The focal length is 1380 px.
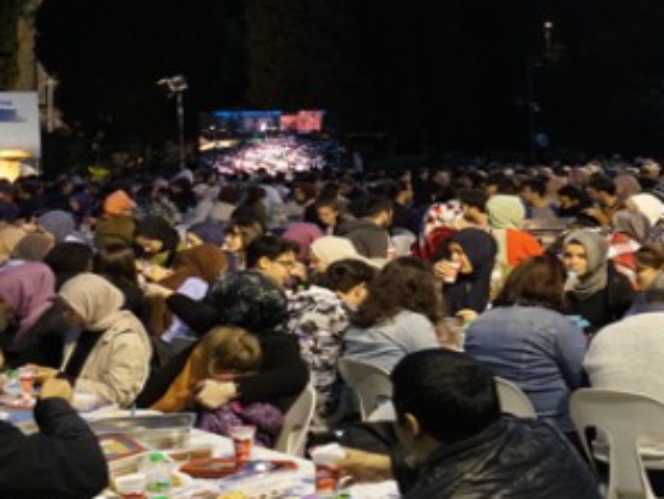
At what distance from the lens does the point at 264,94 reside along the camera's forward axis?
3945 centimetres

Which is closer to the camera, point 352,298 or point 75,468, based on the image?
point 75,468

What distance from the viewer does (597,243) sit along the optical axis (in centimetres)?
832

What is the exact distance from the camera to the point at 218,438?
541 cm

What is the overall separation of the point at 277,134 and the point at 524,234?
65.1 feet

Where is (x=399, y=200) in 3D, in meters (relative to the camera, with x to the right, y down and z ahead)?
(0.76, -0.55, 15.78)

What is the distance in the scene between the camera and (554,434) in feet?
11.5

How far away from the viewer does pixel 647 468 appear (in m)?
5.55

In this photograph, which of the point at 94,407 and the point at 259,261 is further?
the point at 259,261

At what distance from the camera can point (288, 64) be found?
39278 mm

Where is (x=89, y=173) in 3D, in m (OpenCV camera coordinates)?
(-6.40, -2.01, 36.08)

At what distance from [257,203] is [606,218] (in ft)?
10.6

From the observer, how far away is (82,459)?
379 centimetres

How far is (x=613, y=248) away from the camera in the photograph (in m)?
9.69

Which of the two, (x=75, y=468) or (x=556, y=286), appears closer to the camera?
(x=75, y=468)

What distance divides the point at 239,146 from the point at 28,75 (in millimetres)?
37807

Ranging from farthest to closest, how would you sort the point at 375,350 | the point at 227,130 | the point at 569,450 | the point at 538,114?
the point at 538,114 > the point at 227,130 > the point at 375,350 > the point at 569,450

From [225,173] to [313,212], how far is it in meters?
15.9

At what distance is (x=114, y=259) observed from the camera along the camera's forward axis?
26.2 ft

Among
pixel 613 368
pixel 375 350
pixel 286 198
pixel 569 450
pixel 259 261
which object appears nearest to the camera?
pixel 569 450

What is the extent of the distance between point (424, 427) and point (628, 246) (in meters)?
6.72

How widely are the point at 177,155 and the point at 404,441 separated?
3371 cm

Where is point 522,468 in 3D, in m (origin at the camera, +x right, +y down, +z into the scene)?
(0.44, 0.51, 3.28)
